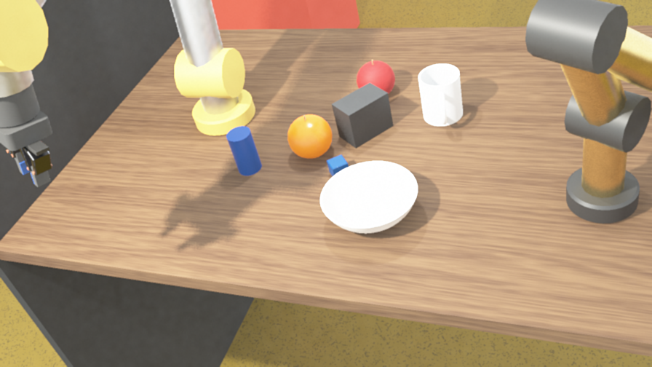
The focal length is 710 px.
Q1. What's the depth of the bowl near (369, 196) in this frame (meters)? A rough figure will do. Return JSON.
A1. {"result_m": 1.2}

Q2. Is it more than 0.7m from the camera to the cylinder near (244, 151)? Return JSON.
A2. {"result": true}

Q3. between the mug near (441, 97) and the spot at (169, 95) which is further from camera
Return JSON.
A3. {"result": "spot at (169, 95)"}

